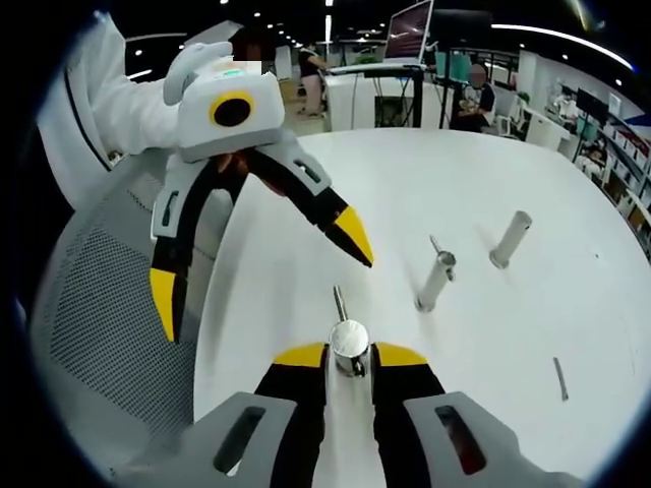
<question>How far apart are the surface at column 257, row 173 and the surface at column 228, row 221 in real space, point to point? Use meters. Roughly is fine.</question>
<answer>0.15 metres</answer>
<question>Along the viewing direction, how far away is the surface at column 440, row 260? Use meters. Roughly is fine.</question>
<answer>0.12 metres</answer>
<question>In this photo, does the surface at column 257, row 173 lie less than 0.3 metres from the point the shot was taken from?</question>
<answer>yes</answer>
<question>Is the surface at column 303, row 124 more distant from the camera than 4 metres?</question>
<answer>no</answer>
